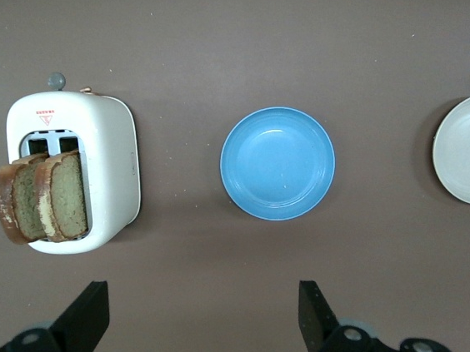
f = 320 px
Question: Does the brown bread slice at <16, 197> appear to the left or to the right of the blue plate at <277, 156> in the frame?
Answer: Left

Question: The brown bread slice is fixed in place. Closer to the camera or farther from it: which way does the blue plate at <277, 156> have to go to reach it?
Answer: Closer

